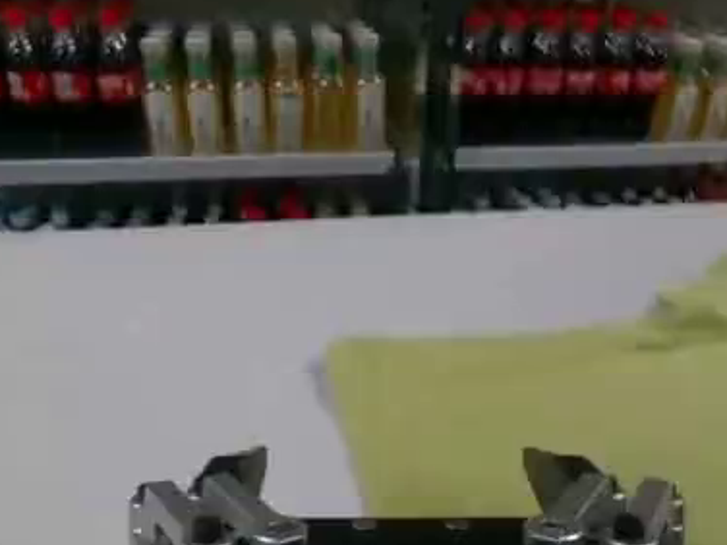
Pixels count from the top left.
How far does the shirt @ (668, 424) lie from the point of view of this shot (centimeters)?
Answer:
38 centimeters
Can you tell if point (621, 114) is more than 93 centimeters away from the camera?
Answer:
yes
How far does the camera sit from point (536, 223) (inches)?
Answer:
27 inches
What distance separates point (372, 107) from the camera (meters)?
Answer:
1.15 meters
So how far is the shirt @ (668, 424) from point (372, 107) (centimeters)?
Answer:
88 centimeters
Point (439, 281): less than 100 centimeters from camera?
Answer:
yes
